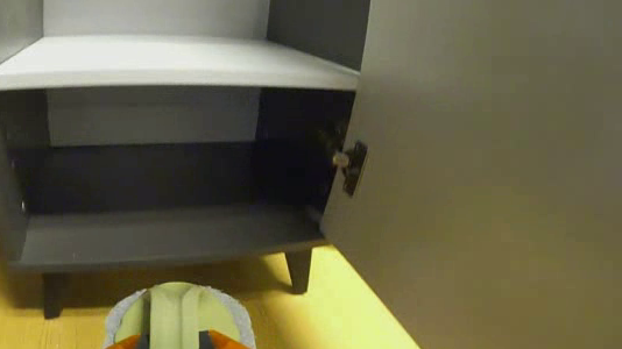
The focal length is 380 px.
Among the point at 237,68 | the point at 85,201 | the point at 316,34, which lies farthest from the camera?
the point at 316,34

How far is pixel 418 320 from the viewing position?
30.4 cm

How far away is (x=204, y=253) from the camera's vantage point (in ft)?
1.17

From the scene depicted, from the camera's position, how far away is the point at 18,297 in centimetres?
34.4

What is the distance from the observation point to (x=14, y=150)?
11.10 inches

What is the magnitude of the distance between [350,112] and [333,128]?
0.04 meters

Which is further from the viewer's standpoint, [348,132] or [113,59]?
[348,132]

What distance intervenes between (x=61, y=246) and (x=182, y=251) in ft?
0.41

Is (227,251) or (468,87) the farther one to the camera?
(227,251)

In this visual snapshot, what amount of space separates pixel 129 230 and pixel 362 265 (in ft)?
0.82

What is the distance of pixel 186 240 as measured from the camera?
36.7cm

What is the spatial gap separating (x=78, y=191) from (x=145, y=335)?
35.5 centimetres

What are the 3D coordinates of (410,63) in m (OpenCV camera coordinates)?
(0.093, -0.104, 0.307)

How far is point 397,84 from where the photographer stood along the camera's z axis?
0.32 metres

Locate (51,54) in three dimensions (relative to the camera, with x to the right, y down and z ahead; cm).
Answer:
(-24.9, -14.2, 28.7)

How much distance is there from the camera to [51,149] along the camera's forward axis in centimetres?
46.6

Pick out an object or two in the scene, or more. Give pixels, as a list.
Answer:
- open cabinet (163, 90)

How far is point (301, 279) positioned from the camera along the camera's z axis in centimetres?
49.4
